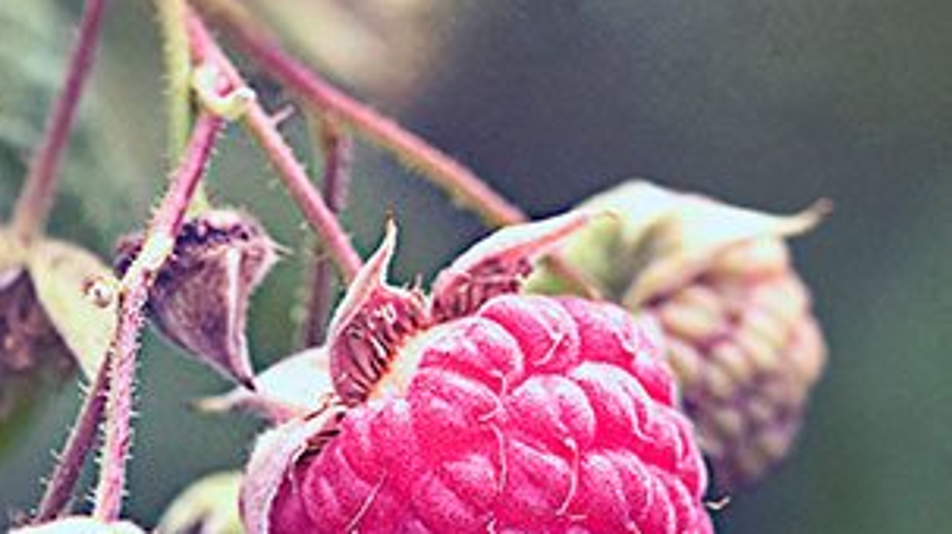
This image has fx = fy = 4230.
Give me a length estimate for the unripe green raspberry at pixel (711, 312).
about 0.013 m
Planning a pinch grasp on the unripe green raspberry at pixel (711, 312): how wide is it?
about 0.008 m
